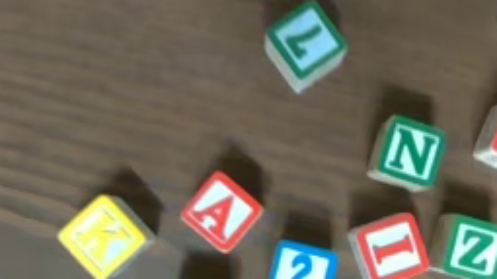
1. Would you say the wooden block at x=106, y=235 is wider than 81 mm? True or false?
False
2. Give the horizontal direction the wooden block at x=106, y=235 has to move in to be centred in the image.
Right
